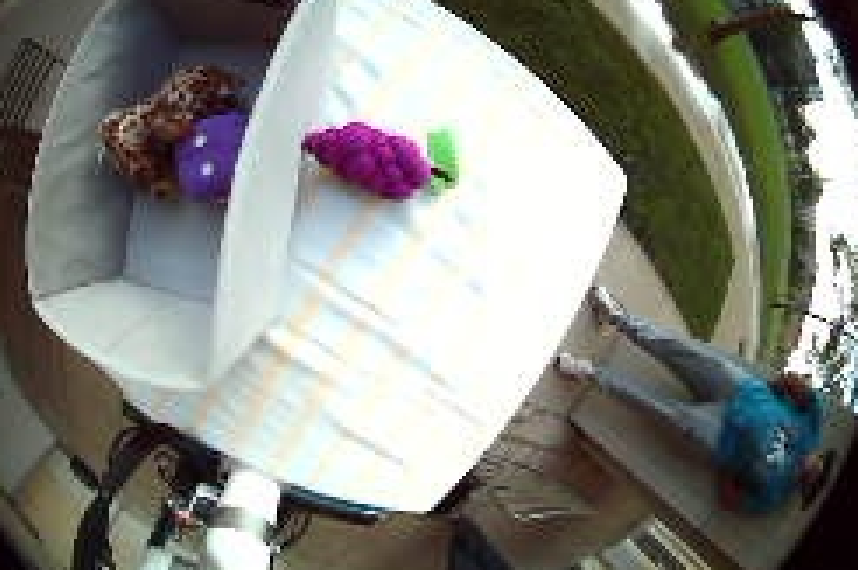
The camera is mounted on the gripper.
more distant of the striped cloth located at x=432, y=305 / the darker purple toy located at x=383, y=162: striped cloth
approx. length of the darker purple toy located at x=383, y=162 (mm): 109
